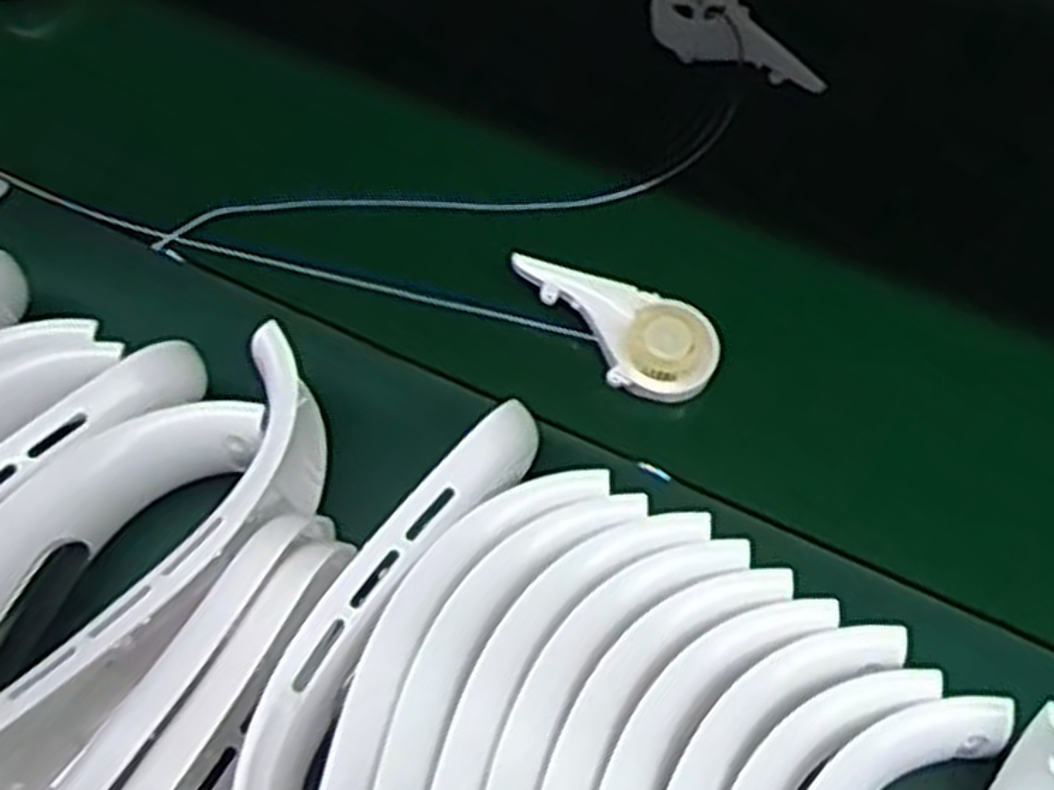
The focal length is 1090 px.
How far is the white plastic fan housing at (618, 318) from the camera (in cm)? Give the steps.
Edge pixels: (512, 270), (718, 335)
Actual size ≈ 9.1 cm
Size in pixels = √((718 − 512)² + (335 − 270)²) = 216 px
Distance from the camera = focal length × actual size ÷ size in pixels = 1090 × 9.1 ÷ 216 = 45.9 cm
